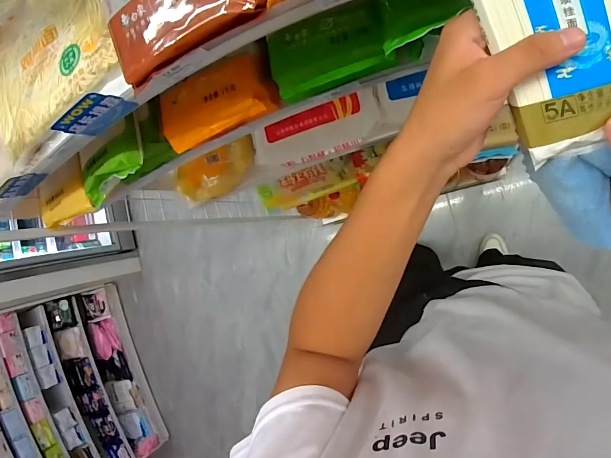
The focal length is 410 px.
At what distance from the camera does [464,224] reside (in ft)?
4.685

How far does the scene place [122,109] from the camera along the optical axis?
0.319 metres

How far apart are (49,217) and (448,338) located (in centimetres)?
53.2

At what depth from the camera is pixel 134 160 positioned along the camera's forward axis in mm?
421

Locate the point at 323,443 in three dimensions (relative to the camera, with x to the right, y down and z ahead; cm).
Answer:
(0.6, 15.1, 26.2)

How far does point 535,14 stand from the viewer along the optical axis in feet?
0.588

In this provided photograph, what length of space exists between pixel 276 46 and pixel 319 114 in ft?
1.006

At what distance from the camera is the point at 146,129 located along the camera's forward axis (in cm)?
44.7

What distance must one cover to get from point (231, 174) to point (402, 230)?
1.746 feet

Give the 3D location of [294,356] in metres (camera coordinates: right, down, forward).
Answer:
(-0.013, 0.118, 0.370)

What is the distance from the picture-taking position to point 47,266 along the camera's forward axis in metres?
1.662

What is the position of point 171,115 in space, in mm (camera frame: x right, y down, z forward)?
(-153, -124, 424)

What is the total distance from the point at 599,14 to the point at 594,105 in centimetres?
5.9

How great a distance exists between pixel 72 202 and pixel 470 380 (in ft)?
1.661

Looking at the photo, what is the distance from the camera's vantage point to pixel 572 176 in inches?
9.84

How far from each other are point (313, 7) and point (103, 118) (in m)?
0.202

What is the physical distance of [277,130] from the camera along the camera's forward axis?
704 mm

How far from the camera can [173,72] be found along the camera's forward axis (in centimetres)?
29.2
